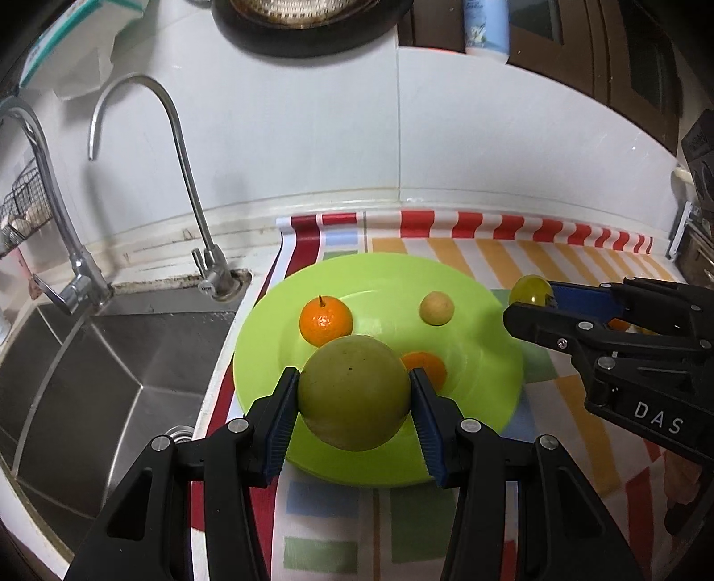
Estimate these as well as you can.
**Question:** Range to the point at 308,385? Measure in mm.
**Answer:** Approximately 98 mm

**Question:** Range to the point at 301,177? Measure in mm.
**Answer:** Approximately 315 mm

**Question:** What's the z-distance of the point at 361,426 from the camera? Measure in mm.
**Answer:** Approximately 90 mm

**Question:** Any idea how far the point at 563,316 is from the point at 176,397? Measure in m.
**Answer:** Approximately 0.545 m

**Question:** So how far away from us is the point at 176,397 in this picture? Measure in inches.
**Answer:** Approximately 15.9 in

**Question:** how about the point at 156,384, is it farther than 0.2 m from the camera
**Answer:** Yep

